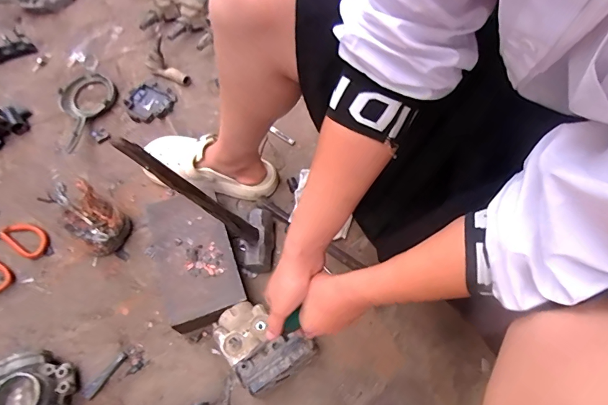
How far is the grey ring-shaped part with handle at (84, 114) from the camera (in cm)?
83.2
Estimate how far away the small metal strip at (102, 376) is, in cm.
61.7
